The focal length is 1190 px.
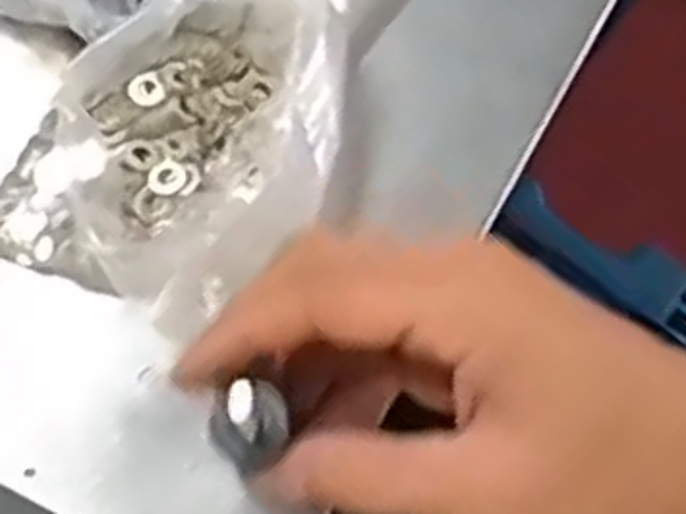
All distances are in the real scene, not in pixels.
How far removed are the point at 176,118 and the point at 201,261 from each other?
0.208 feet

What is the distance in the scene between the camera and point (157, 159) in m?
0.372

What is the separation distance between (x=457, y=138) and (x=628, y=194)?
54.1 cm

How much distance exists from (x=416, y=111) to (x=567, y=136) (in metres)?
0.531

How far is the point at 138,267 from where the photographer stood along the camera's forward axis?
333 millimetres

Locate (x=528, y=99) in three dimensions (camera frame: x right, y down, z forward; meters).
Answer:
(0.061, -0.052, 0.387)

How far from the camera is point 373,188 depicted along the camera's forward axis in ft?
1.235

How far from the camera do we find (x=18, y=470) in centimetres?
34.5

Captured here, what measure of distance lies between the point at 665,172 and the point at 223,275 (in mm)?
624

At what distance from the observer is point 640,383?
11.34 inches

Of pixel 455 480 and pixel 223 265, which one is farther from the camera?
pixel 223 265

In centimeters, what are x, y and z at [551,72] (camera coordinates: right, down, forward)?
(6.9, -6.1, 39.2)

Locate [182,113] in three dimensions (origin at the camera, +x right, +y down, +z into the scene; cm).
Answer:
(-5.2, -4.6, 37.7)

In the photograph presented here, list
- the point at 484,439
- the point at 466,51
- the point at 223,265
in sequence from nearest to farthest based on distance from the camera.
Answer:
the point at 484,439 < the point at 223,265 < the point at 466,51

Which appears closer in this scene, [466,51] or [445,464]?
[445,464]

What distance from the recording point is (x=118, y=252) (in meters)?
0.332

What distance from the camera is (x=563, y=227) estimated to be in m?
0.553

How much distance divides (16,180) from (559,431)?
18.1cm

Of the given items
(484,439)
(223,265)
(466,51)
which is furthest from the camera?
(466,51)

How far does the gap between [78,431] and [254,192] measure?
8.8 centimetres

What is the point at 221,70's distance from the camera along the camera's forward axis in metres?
0.382

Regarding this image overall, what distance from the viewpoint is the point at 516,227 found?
21.79 inches
